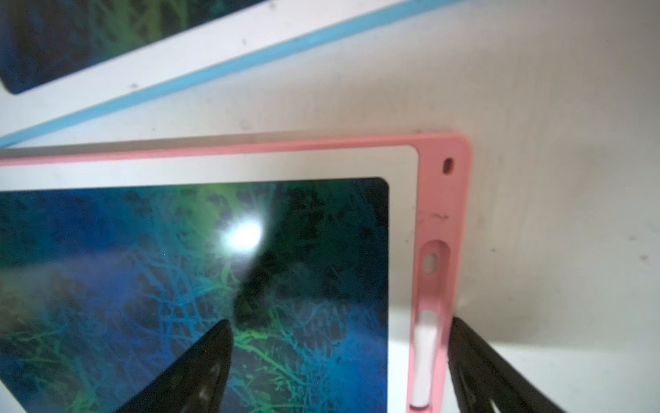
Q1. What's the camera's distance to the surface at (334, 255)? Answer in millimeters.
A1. 83 millimeters

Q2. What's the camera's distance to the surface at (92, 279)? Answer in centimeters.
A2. 9.9 centimeters

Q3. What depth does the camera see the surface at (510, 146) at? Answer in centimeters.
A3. 7.0 centimeters

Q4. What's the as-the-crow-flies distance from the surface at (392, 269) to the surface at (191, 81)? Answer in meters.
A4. 0.087 meters

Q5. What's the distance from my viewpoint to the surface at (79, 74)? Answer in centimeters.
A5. 7.2 centimeters

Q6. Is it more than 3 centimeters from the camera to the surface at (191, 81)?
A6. yes

